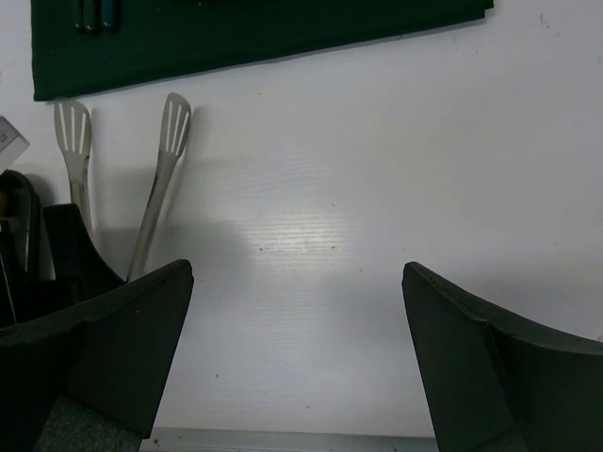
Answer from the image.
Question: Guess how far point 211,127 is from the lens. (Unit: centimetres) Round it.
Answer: 35 centimetres from the camera.

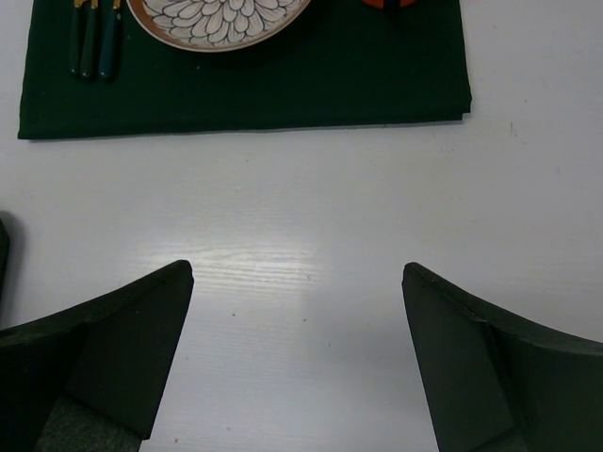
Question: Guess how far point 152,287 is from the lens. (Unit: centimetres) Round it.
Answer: 12 centimetres from the camera.

